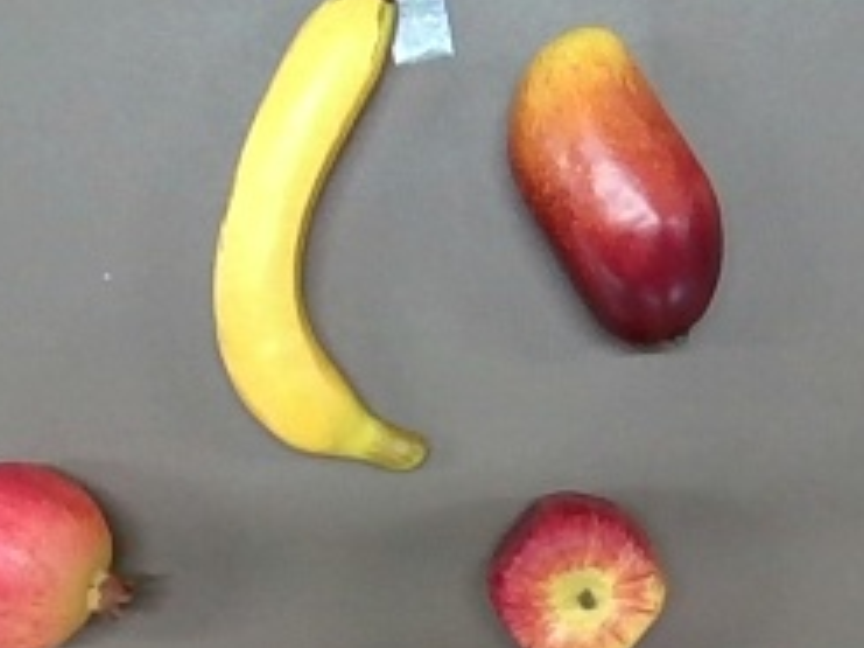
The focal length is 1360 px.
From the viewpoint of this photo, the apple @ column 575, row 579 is 515 mm away.
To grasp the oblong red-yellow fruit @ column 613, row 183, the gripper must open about 60 mm.
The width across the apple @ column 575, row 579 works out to 66 mm.
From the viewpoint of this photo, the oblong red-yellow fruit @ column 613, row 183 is 492 mm away.
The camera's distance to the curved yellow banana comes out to 530 mm.
